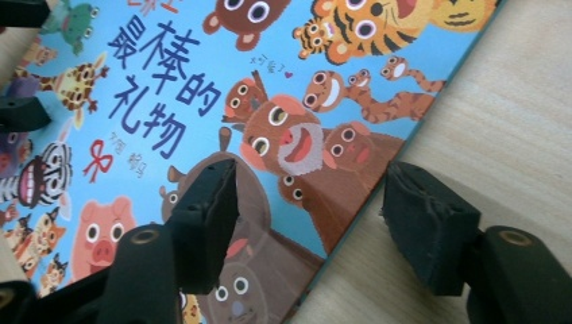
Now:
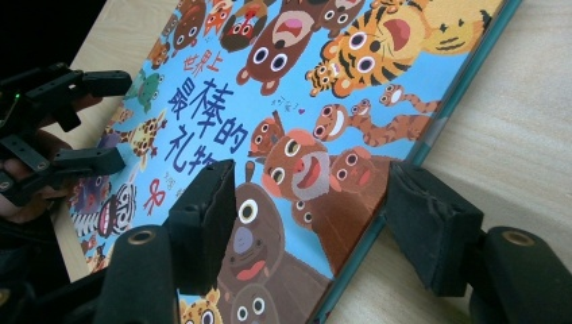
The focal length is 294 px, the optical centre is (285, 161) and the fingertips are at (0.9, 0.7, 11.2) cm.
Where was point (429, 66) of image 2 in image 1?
[436, 41]
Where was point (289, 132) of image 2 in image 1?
[273, 98]
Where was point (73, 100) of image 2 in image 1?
out of view
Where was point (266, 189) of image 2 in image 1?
[246, 161]
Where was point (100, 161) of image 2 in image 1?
[15, 114]
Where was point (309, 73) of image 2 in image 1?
[297, 30]
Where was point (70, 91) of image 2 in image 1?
out of view
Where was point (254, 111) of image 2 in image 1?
[228, 68]
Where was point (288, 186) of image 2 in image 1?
[273, 159]
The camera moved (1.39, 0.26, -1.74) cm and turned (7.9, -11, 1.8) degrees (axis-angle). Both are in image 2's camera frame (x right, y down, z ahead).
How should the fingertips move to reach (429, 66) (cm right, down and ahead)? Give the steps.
Same point in image 1: (436, 41)
Lens distortion: small
With the camera's turn undone = (436, 41) rotated by (-7.9, 11, -1.8) degrees = (502, 69)
Disparity in x = 502 − 429 = 73 px
Pixels from centre = 502 − 285 = 217 px
Depth = (focal length × move right − pixels from centre × move ahead) / disparity = (294 × 1.39 − 217 × (-1.74)) / 73 = (408.66 − (-377.58)) / 73 = 786.24 / 73 = 10.8 cm
Right of the camera = (x − centre x) × depth / focal length = (429 − 285) × 10.8 / 294 = 5.3 cm
Down from the camera = (y − centre y) × depth / focal length = (66 − 161) × 10.8 / 294 = -3.5 cm
Offset = (right, down, depth) − fingertips = (5.3, -3.5, 10.8) − (0.9, 0.7, 11.2) = (4.4, -4.2, -0.4) cm
Between the fingers? no
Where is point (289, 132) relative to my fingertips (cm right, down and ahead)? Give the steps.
Same point in image 1: (273, 98)
Lens distortion: small
With the camera's turn undone = (273, 98) rotated by (-7.9, 11, -1.8) degrees = (328, 139)
Disparity in x = 328 − 289 = 39 px
Pixels from centre = 328 − 285 = 43 px
Depth = (focal length × move right − pixels from centre × move ahead) / disparity = (294 × 1.39 − 43 × (-1.74)) / 39 = (408.66 − (-74.82)) / 39 = 483.48 / 39 = 12.4 cm
Right of the camera = (x − centre x) × depth / focal length = (289 − 285) × 12.4 / 294 = 0.2 cm
Down from the camera = (y − centre y) × depth / focal length = (132 − 161) × 12.4 / 294 = -1.2 cm
Offset = (right, down, depth) − fingertips = (0.2, -1.2, 12.4) − (0.9, 0.7, 11.2) = (-0.7, -1.9, 1.2) cm
Between the fingers? no
